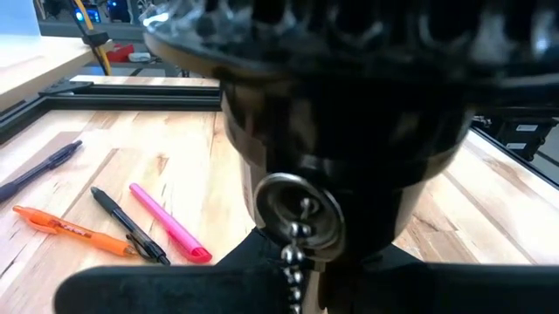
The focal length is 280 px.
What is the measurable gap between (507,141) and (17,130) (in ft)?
2.815

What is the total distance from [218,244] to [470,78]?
24.6 centimetres

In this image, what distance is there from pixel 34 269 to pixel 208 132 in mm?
250

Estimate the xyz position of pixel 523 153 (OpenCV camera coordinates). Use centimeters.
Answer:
(53.0, -1.1, 61.3)

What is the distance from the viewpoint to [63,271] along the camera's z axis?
0.223m

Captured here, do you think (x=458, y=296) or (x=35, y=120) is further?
(x=35, y=120)

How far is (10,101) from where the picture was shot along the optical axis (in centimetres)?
46.4

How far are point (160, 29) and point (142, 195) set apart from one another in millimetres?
274

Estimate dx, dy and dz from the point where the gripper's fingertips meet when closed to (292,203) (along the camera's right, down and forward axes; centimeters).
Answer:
(-0.8, -0.9, -4.6)

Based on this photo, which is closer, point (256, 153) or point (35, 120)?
point (256, 153)

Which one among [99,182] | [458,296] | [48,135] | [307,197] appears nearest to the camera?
[458,296]

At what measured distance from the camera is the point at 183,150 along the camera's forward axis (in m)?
0.376

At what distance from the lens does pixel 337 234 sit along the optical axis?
0.062 metres

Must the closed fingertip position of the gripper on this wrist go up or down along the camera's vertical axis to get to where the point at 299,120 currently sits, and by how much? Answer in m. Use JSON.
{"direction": "up", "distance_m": 0.026}

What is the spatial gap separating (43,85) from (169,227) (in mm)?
492

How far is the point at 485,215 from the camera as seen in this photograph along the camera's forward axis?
30.7 centimetres

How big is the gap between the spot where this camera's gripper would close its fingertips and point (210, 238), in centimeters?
17.7

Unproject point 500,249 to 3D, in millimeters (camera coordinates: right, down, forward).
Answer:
(209, 86, 268)

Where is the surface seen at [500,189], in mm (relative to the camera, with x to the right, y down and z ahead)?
(269, 38, 345)

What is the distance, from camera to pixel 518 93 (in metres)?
0.042

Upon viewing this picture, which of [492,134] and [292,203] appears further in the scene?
[492,134]

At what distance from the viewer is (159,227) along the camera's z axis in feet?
0.875

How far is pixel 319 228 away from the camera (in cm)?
6.3

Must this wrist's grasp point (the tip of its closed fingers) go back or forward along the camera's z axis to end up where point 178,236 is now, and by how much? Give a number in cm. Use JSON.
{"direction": "forward", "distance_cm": 13.9}

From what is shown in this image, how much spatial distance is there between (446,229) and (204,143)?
31.0 cm

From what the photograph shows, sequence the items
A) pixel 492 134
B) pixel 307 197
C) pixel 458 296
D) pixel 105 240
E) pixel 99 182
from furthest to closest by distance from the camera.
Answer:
pixel 492 134 → pixel 99 182 → pixel 105 240 → pixel 307 197 → pixel 458 296

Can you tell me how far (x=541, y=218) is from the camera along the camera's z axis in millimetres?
307
